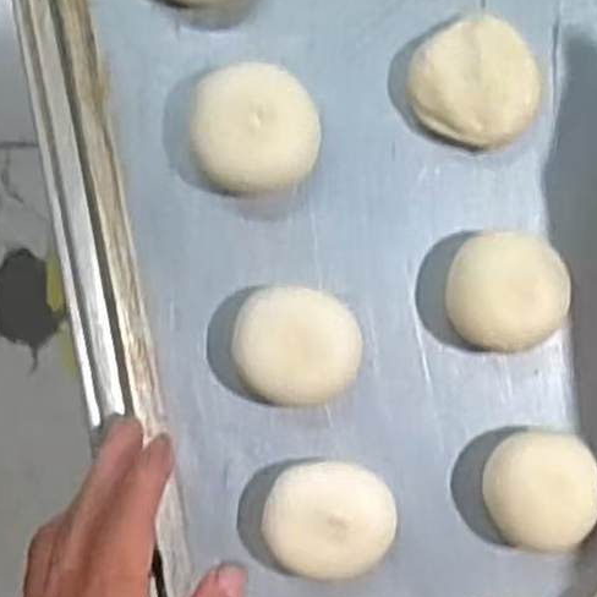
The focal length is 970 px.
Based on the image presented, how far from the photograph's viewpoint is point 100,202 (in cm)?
41.1

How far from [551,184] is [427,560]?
173 mm

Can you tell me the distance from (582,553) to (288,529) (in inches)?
5.11

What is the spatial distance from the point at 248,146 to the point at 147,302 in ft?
0.264

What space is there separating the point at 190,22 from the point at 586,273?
0.661 ft

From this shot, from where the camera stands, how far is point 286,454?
1.376ft

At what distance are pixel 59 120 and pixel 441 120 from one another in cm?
16.1

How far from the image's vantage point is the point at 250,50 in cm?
41.6

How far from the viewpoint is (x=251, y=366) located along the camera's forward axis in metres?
0.399

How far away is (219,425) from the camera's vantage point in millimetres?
417

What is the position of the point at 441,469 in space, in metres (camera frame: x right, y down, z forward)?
(0.062, 0.074, 0.424)

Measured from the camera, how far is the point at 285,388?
1.313 ft

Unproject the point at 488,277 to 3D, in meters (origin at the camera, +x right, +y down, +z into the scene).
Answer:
(0.078, -0.009, 0.400)

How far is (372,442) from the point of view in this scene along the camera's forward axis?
0.422 meters

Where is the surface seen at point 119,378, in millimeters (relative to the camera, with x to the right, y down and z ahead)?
(-76, 34, 414)

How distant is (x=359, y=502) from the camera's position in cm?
40.0

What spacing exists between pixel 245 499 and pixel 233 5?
0.692 feet

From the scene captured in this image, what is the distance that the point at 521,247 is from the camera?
0.400 m
